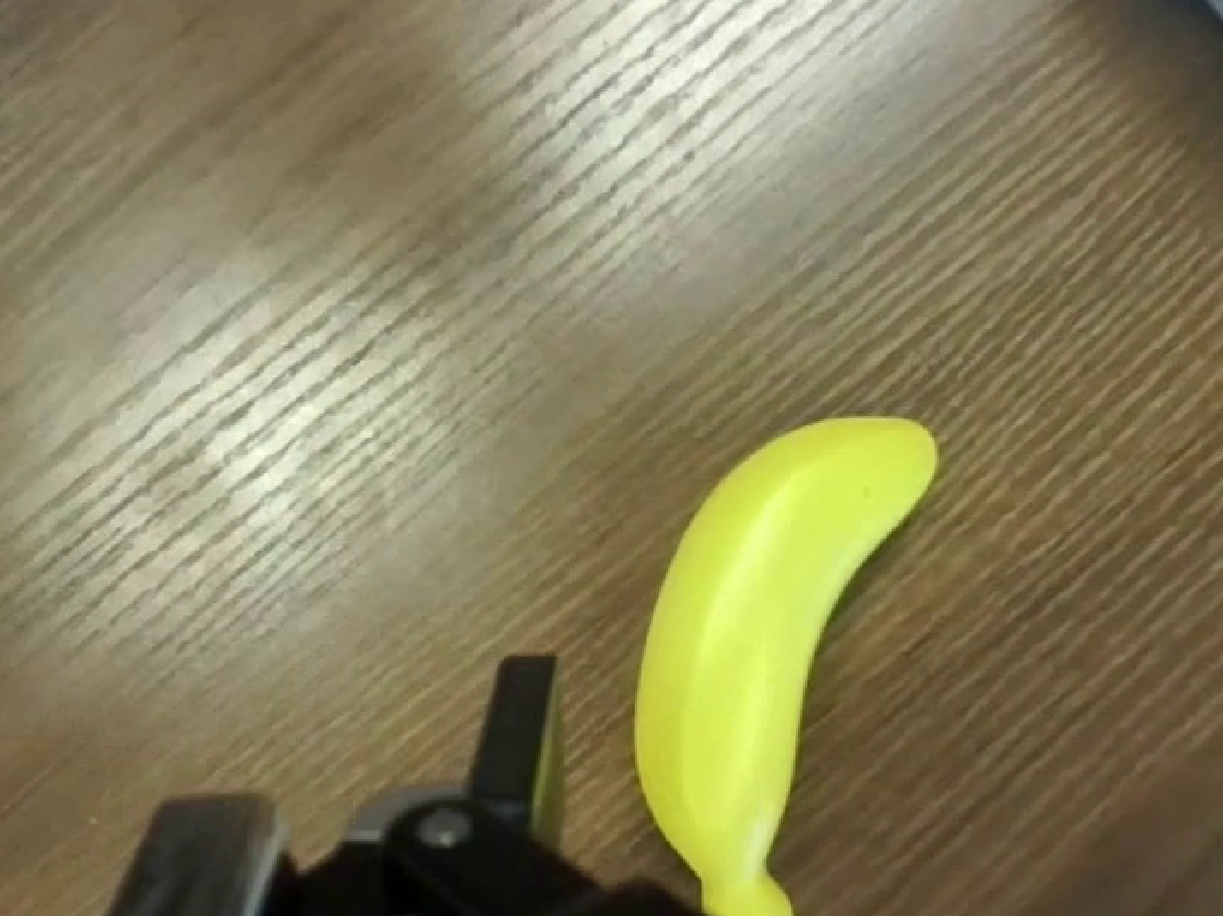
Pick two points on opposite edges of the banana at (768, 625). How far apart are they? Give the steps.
Real size ≈ 8.6 cm
Edge pixels: (691, 872), (833, 418)
Size in pixels = √((833 - 691)² + (872 - 418)²) = 476 px
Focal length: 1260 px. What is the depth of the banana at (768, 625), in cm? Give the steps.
Depth = focal length × real size / size in pixels = 1260 × 8.6 / 476 = 22.8 cm
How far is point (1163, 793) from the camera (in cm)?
23.7
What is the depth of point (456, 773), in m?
0.239
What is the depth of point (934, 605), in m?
0.238
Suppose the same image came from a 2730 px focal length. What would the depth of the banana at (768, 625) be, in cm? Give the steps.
Depth = focal length × real size / size in pixels = 2730 × 8.6 / 476 = 49.3 cm
